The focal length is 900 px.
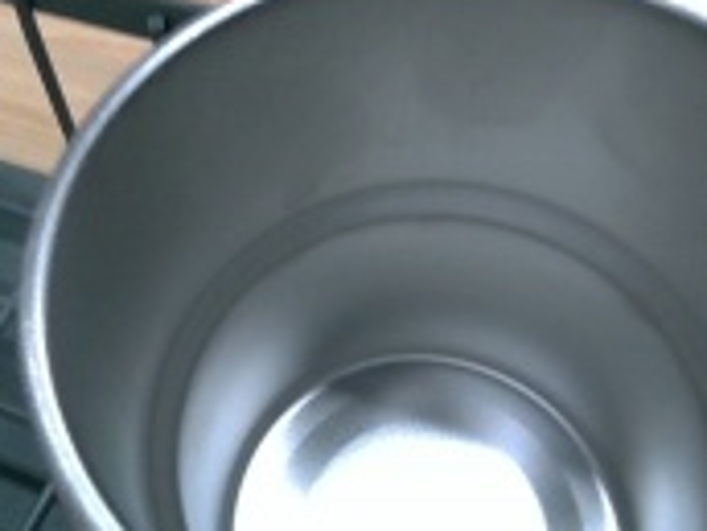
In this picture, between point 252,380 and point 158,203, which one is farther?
point 252,380

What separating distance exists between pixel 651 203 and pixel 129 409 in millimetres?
65

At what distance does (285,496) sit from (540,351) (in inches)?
1.62

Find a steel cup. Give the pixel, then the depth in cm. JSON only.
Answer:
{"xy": [495, 335], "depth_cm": 13.1}

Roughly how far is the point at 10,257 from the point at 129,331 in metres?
0.103

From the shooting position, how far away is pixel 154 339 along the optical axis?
4.10 inches

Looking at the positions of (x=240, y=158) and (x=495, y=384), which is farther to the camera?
(x=495, y=384)

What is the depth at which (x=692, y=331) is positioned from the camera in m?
0.109

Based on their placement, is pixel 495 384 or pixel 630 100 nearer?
pixel 630 100

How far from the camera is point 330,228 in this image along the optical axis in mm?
123

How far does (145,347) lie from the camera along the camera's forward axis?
0.103 m

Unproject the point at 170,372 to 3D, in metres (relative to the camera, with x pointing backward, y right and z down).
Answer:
(-0.109, -0.022, 0.013)

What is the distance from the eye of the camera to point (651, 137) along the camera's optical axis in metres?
0.104

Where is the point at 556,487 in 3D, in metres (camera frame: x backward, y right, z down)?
(-0.127, 0.028, 0.030)

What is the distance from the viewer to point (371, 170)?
0.120 metres

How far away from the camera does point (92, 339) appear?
87 millimetres

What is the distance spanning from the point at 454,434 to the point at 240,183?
5.0 cm

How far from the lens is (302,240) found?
122 millimetres
